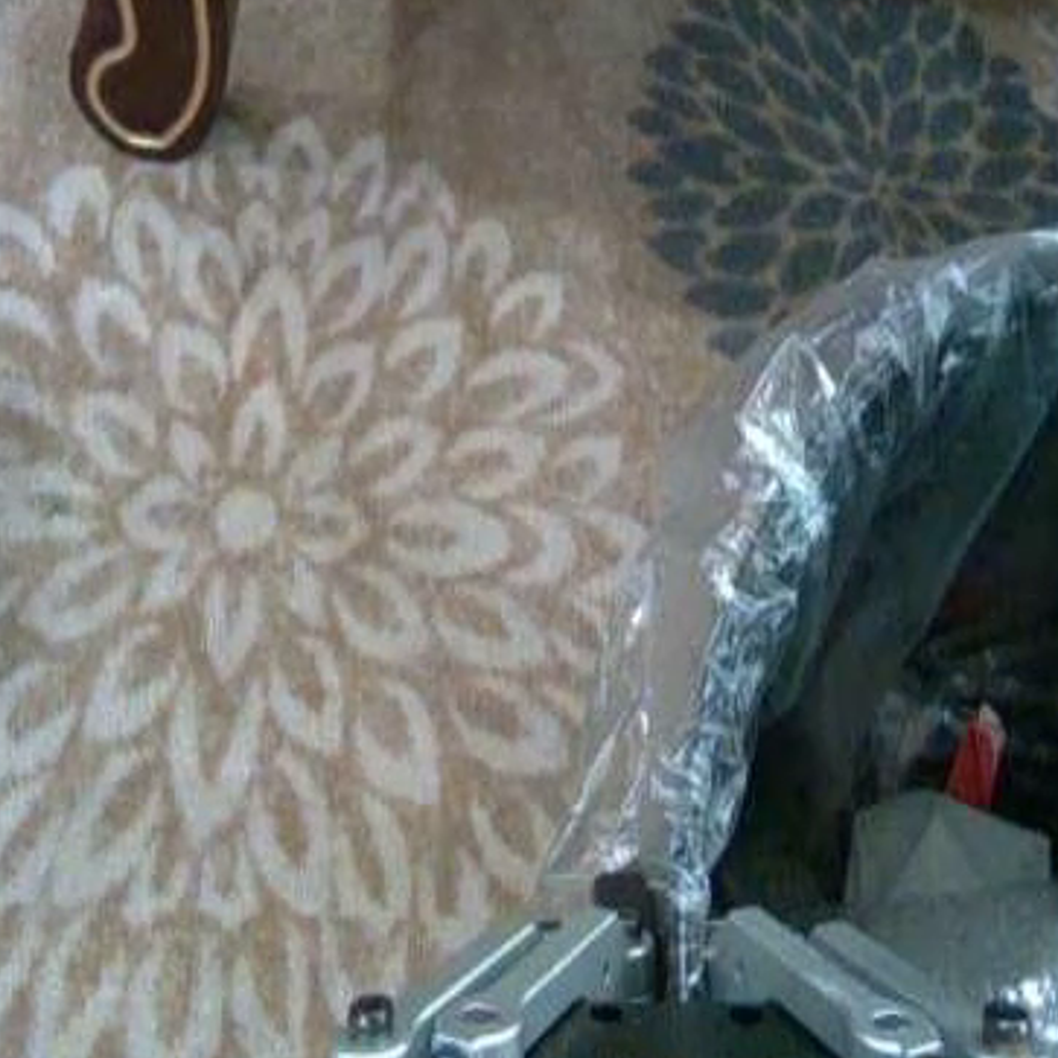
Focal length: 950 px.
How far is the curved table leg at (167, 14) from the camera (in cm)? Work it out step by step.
True size ~ 8.0 cm
Endpoints: (85, 14), (234, 14)
Apparent size = 234 - 85 = 149 px
Distance = focal length * true size / apparent size = 950 * 8.0 / 149 = 51.0 cm
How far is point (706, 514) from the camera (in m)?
0.179
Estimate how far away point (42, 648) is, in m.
0.464
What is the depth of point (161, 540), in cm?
49.5
